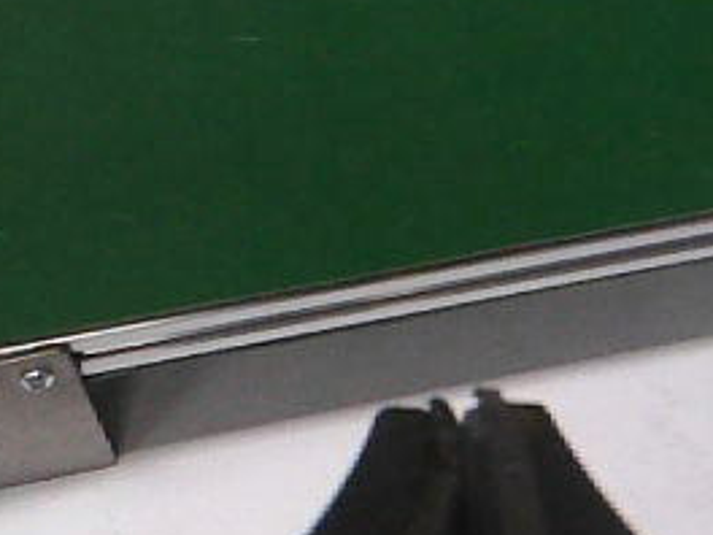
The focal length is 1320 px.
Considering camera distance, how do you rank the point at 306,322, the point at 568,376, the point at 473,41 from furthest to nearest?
the point at 568,376
the point at 473,41
the point at 306,322

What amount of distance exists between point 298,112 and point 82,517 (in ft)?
0.40

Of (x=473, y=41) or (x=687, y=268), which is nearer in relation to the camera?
(x=473, y=41)

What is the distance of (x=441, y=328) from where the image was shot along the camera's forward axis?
1.275 feet

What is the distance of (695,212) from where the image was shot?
1.062 feet

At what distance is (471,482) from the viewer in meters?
0.11

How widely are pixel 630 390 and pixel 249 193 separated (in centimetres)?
12.6

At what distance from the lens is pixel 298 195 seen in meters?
0.33

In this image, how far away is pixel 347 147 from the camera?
337 millimetres

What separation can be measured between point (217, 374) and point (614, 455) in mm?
114

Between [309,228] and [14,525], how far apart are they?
0.380 ft

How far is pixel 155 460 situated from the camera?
1.217 feet

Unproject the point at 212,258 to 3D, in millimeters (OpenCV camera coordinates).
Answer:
(-34, -2, 322)

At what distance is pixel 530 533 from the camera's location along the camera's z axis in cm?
9.1

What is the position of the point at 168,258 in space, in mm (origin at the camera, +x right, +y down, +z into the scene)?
(-45, -2, 322)

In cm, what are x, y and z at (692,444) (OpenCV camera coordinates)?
(9.4, 4.9, 36.8)

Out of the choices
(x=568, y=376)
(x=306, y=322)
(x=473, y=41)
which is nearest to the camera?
(x=306, y=322)

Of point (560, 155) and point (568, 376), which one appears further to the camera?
point (568, 376)

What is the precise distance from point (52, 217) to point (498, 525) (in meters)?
0.25

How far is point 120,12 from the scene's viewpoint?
0.36m

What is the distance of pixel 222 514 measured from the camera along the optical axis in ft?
1.19

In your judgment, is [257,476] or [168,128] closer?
[168,128]

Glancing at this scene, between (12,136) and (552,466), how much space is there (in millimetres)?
264
